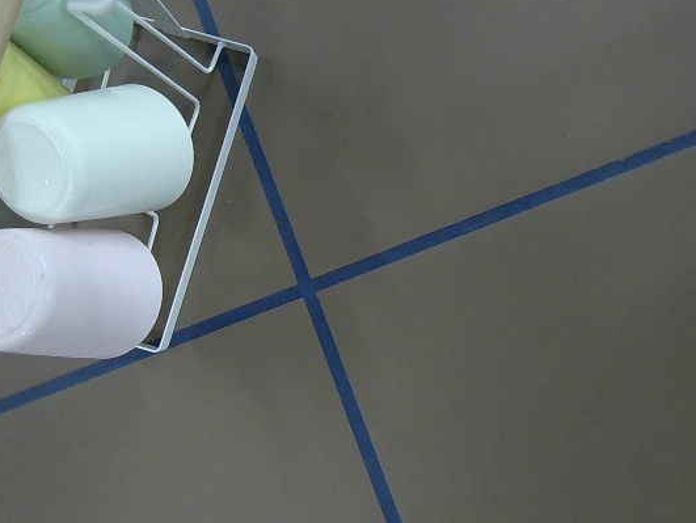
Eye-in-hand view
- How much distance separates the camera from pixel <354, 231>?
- 429 millimeters
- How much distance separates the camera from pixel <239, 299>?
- 435 millimeters
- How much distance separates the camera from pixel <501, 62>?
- 425 millimeters
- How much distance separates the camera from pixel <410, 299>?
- 423 millimeters
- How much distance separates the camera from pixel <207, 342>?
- 435 millimeters
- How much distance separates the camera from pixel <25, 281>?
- 279 millimeters
